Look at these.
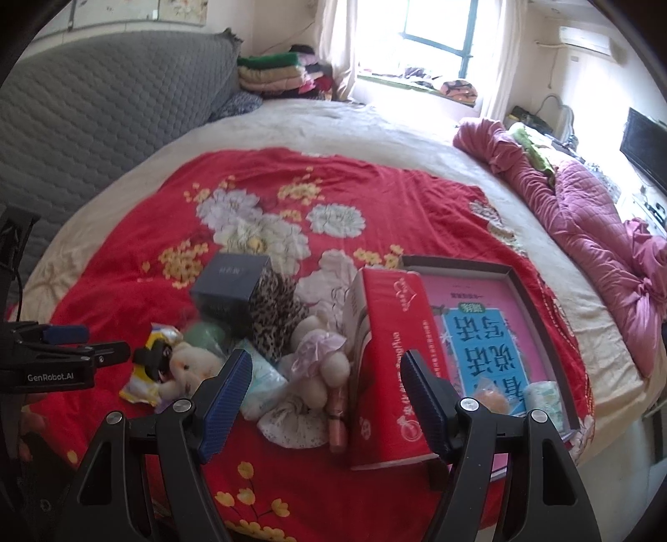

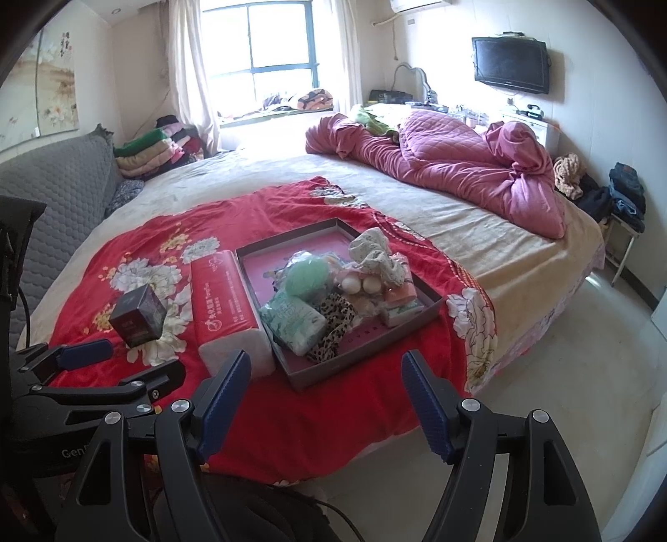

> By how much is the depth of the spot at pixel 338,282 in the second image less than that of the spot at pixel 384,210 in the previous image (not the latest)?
17.0 cm
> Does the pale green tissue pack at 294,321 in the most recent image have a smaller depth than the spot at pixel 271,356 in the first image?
No
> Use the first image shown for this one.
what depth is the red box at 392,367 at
About 18.3 cm
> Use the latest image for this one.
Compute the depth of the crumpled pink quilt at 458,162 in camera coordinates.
About 71.5 cm
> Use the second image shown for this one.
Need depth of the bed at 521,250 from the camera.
About 45.5 cm
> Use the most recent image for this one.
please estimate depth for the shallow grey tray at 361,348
About 28.0 cm
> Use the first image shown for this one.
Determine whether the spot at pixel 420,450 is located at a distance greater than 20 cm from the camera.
No
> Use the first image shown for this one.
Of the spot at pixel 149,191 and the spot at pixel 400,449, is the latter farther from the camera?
No
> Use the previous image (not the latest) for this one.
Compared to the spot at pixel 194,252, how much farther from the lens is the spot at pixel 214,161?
About 19.4 cm
